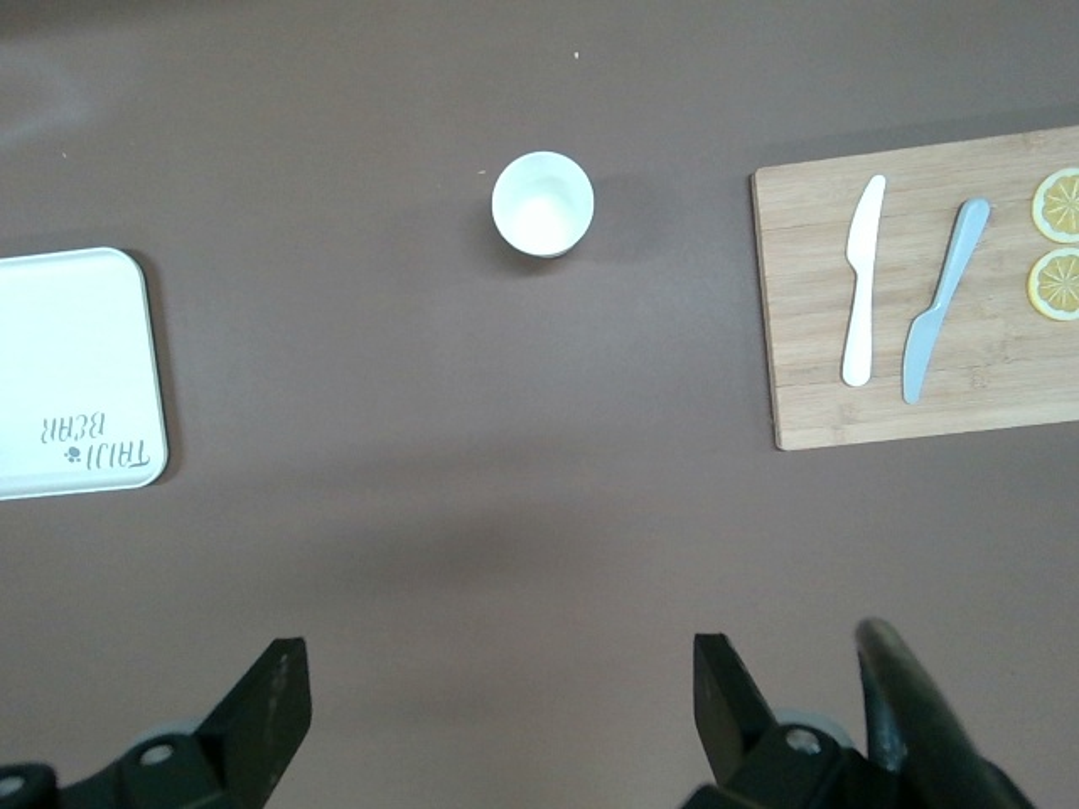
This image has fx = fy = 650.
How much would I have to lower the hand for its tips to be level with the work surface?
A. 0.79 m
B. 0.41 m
B
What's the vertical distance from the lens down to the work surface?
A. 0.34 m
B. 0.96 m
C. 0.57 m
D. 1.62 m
C
